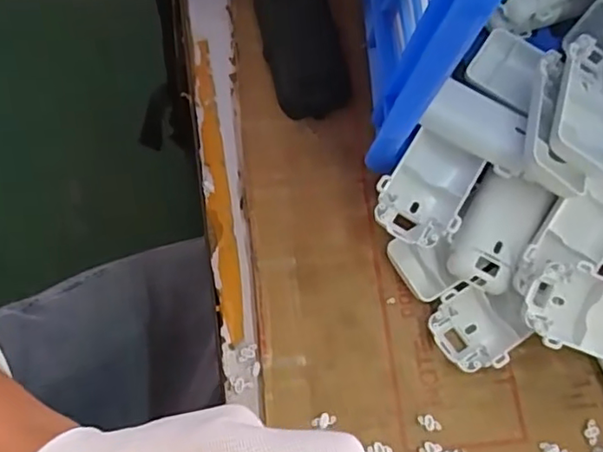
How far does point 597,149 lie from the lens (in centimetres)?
35.3

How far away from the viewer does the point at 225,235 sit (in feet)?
1.296

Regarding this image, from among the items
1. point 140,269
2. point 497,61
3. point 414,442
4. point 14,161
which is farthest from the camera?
point 14,161

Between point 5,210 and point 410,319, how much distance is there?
2.935ft

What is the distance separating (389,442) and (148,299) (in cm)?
26.6

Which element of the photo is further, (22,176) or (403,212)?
(22,176)

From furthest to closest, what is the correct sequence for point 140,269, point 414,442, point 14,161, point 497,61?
point 14,161, point 140,269, point 497,61, point 414,442

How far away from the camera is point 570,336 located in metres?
0.365

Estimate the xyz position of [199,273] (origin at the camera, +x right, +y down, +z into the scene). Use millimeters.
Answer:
(-96, 44, 544)

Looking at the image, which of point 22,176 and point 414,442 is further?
point 22,176

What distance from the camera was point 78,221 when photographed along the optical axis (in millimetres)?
1069

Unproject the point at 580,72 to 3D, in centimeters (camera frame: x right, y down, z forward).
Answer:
(17.7, -9.8, 39.0)

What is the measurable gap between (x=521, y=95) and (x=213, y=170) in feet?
0.709

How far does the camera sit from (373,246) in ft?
1.309

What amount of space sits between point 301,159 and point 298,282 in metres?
0.087

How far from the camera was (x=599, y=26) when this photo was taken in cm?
39.1

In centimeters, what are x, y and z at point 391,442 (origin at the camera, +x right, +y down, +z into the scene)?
(5.4, 13.1, 36.0)

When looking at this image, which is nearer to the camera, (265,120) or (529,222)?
(529,222)

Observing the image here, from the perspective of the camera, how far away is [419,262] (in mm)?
387

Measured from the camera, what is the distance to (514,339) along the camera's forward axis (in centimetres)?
37.4

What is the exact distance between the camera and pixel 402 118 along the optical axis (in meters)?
0.332

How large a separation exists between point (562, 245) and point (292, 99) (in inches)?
7.84

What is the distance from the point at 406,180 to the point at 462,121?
53 mm
